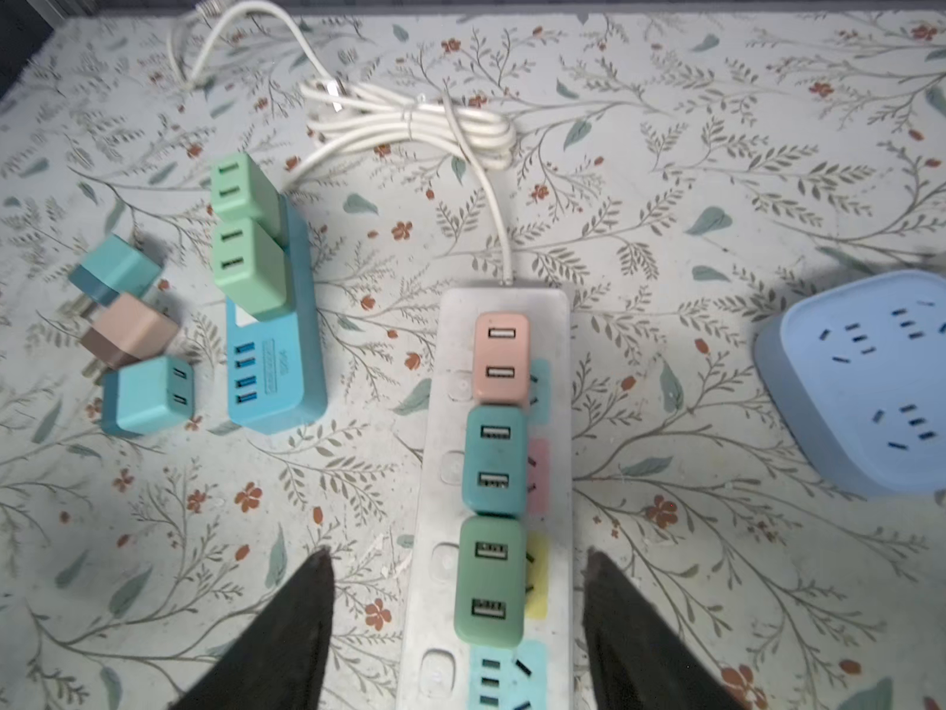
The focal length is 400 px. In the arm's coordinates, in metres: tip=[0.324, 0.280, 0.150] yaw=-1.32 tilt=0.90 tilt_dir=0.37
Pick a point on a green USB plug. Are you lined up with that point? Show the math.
Green USB plug: at (493, 538)
Spot straight below the gripper: (479, 559)
Error right in the image ≈ 0.006 m
Error up in the image ≈ 0.007 m
Image right, in the arm's axes = (cos(yaw), sin(yaw)) = (cos(-1.32), sin(-1.32)) = (0.248, -0.969)
Image up, in the arm's axes = (-sin(yaw), cos(yaw)) = (0.969, 0.248)
Move = error right * image right + error up * image up = 0.006 * (0.248, -0.969) + 0.007 * (0.969, 0.248) = (0.008, -0.004) m
Goal = tip + move = (0.324, 0.280) + (0.008, -0.004) = (0.332, 0.276) m
Length of the move = sqrt(0.008^2 + (-0.004)^2) = 0.009 m
Lined up (within 0.02 m)? 0.009 < 0.02, so yes
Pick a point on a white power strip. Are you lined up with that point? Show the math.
White power strip: at (438, 684)
Spot straight below the gripper: (479, 559)
Error right in the image ≈ -0.023 m
Error up in the image ≈ -0.049 m
Image right, in the arm's axes = (cos(yaw), sin(yaw)) = (cos(-1.32), sin(-1.32)) = (0.248, -0.969)
Image up, in the arm's axes = (-sin(yaw), cos(yaw)) = (0.969, 0.248)
Move = error right * image right + error up * image up = -0.023 * (0.248, -0.969) + (-0.049) * (0.969, 0.248) = (-0.053, 0.010) m
Goal = tip + move = (0.324, 0.280) + (-0.053, 0.010) = (0.271, 0.290) m
Length of the move = sqrt((-0.053)^2 + 0.010^2) = 0.054 m
Lined up (within 0.02 m)? 0.054 >= 0.02, so no
